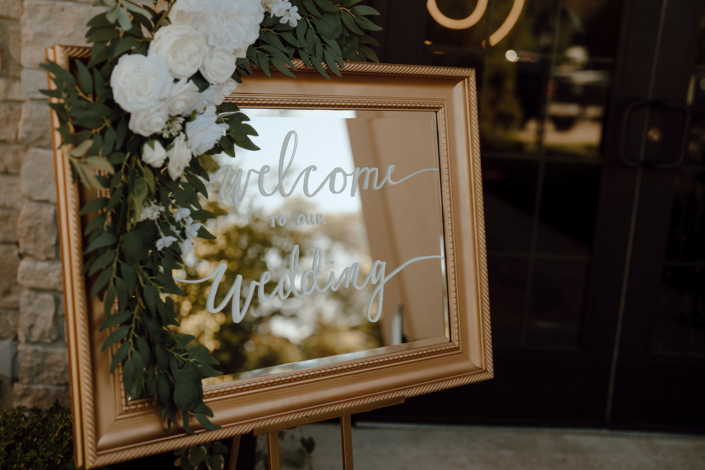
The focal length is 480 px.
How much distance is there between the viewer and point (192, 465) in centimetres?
108

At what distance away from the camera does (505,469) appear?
64.0 inches

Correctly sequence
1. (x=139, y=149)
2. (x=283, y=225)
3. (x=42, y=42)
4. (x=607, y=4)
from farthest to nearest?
1. (x=607, y=4)
2. (x=42, y=42)
3. (x=283, y=225)
4. (x=139, y=149)

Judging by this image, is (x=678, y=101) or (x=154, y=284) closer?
(x=154, y=284)

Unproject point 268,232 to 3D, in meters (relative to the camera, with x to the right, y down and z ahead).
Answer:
(-0.16, 0.00, 0.91)

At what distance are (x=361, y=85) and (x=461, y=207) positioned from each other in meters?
0.35

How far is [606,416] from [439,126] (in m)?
1.48

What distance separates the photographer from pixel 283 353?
3.02ft

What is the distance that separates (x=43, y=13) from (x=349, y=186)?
2.99 feet

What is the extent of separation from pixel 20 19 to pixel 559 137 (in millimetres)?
1733

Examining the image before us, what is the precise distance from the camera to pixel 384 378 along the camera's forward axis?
0.99 metres

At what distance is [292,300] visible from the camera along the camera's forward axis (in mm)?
938

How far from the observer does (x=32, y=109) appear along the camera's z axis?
123cm

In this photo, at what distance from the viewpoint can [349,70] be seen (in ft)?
3.13

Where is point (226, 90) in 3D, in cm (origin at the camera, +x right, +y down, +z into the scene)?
(-22, -25, 82)

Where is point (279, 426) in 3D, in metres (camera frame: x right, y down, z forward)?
(-0.14, 0.36, 0.90)

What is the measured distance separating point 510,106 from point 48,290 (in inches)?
63.4

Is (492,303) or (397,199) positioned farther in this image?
(492,303)

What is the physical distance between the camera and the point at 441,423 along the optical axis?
6.01 ft

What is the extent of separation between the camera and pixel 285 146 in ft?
3.01

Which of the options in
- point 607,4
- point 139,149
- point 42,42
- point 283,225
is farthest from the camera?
point 607,4

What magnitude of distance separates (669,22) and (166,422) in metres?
1.93

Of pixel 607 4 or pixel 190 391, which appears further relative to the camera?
pixel 607 4
